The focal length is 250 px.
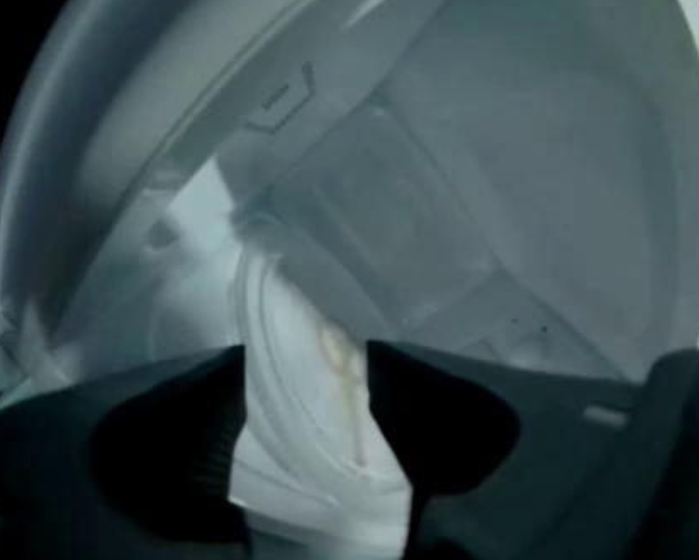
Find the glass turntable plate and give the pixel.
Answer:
(316, 375)

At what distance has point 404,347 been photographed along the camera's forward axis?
86 millimetres

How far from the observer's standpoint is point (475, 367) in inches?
2.50

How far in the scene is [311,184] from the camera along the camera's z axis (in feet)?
0.878

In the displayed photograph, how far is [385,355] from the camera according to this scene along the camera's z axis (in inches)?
3.40

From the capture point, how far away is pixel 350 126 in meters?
0.248
